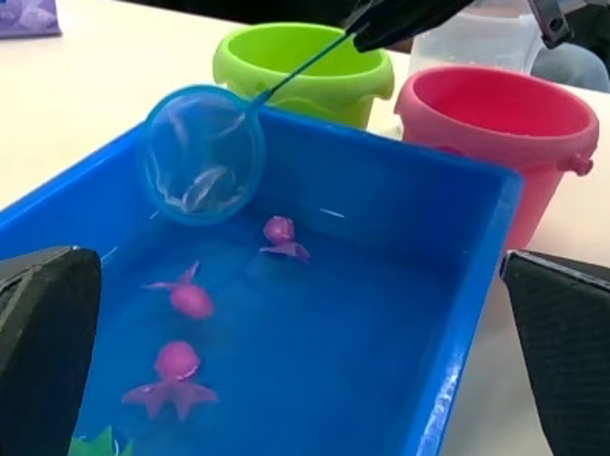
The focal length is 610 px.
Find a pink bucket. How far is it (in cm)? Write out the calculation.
Position in the image: (503, 114)
Endpoints: (442, 65), (557, 187)
Size in pixels = sqrt((557 - 442)^2 + (187 - 65)^2) = 168 px
Real size ≈ 9.1 cm
Distance from the camera = focal length * real size / size in pixels = 610 * 9.1 / 168 = 33.0 cm
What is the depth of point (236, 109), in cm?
32.4
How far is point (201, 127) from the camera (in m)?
0.329
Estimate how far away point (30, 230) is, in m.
0.259
